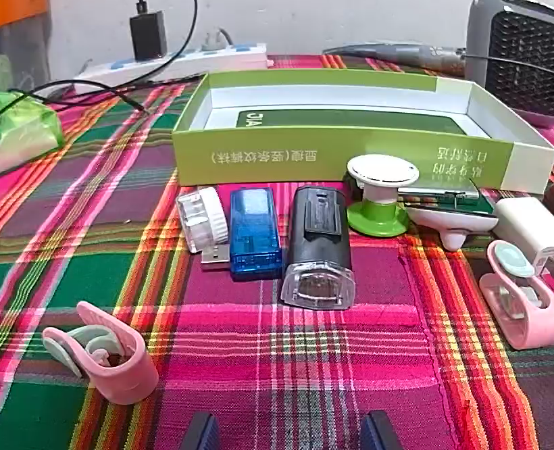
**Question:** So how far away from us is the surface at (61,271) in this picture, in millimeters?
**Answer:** Estimated at 188 millimeters.

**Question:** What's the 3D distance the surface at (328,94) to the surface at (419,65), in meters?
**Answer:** I'd say 0.265 meters.

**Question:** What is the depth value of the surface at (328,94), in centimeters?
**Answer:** The surface at (328,94) sits about 35.4 centimeters away.

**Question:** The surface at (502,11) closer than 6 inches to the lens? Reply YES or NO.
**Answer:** NO

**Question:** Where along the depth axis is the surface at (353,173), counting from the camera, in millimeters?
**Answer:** 188 millimeters or so.

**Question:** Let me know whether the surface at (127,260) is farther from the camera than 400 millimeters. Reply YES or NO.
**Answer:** NO

